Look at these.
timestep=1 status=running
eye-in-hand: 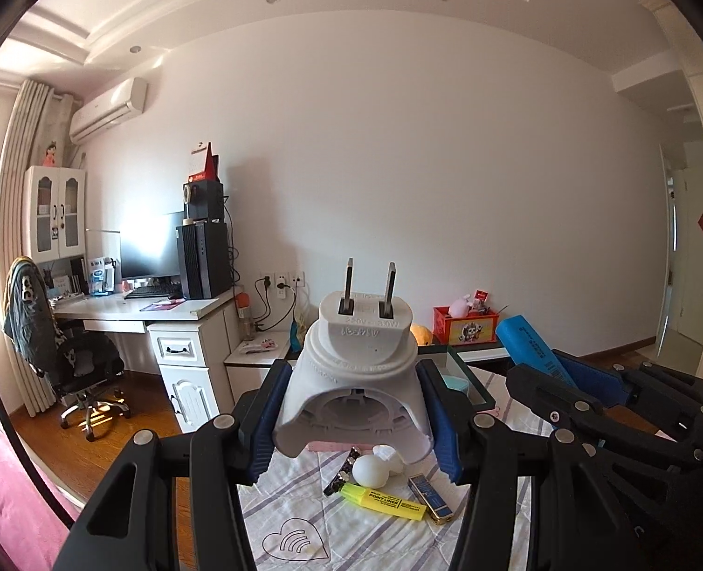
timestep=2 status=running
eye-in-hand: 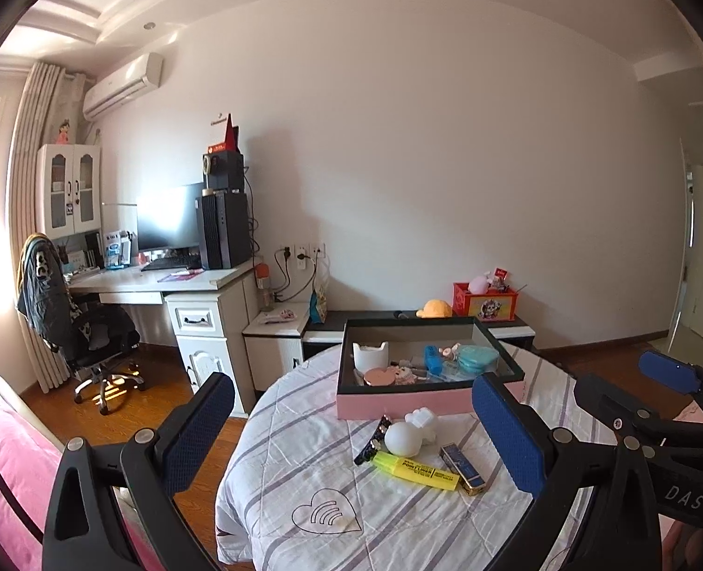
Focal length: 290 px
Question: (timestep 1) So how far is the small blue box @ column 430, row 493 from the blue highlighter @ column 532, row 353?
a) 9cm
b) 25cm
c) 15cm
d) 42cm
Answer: b

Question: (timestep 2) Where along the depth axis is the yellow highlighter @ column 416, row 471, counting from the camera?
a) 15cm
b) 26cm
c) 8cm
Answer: b

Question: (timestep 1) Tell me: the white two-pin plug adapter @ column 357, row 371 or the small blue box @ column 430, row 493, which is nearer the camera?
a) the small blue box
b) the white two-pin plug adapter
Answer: b

